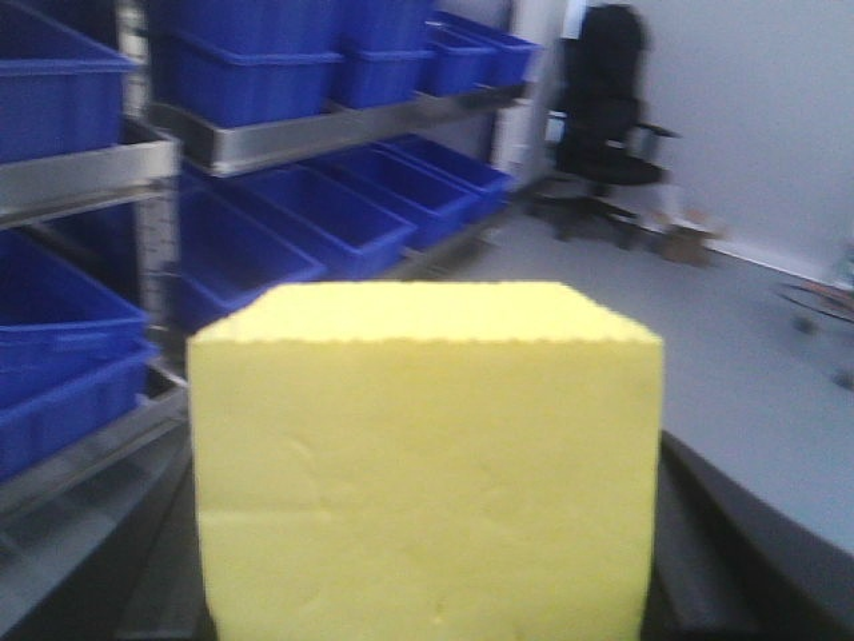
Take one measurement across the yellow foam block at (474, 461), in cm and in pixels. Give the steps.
Physical size ≈ 5.7 cm
Endpoints: (194, 461), (657, 461)
Size in pixels = 657 - 194 = 463 px
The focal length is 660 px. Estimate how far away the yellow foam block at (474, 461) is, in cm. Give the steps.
Depth = focal length × physical size / size in pixels = 660 × 5.7 / 463 = 8.1 cm
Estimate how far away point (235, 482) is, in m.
0.080
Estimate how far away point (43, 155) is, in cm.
100.1
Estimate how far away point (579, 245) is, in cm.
318.7
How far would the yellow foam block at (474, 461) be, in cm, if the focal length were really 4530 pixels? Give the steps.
Depth = focal length × physical size / size in pixels = 4530 × 5.7 / 463 = 55.8 cm
